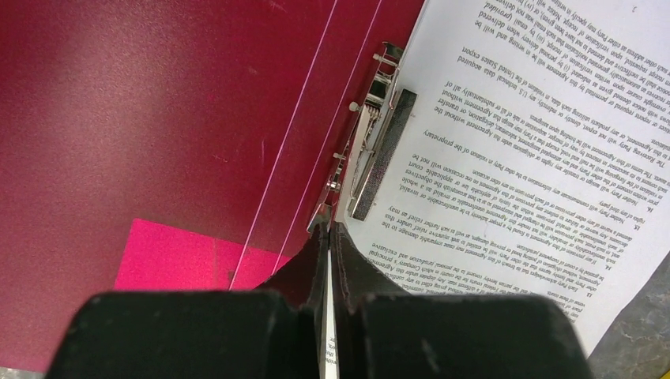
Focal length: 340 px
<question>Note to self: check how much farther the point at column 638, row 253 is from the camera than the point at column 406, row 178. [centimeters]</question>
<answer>~4.8 centimetres</answer>
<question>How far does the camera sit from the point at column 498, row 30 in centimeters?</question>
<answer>~16.5 centimetres</answer>
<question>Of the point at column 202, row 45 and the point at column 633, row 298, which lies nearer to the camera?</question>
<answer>the point at column 202, row 45</answer>
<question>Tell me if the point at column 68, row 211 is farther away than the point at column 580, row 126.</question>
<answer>no</answer>
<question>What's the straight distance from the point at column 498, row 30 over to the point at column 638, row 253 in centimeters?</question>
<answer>~18.4 centimetres</answer>
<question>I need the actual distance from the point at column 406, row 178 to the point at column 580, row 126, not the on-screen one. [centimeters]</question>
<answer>~10.7 centimetres</answer>
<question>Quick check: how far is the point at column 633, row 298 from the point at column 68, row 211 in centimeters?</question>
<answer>~35.3 centimetres</answer>
